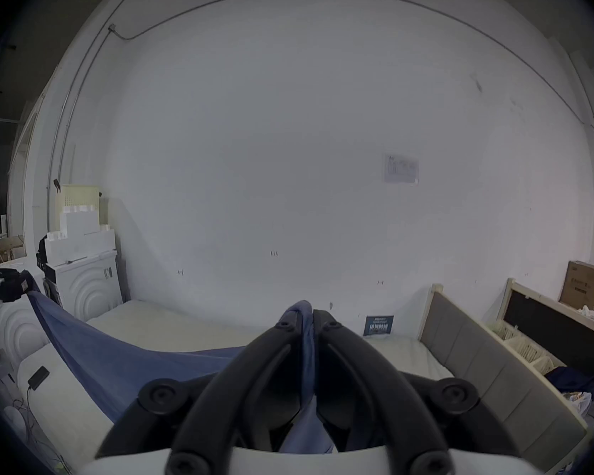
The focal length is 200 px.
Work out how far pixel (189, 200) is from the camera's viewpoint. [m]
Approximately 1.131 metres.
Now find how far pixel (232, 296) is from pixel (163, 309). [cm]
roughly 52.6 centimetres
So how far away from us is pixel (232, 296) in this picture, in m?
Depth: 1.168 metres.
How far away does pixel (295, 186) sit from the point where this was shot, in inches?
About 41.3 inches from the camera.
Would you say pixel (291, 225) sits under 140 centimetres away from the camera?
Yes
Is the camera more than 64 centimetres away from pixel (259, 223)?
Yes
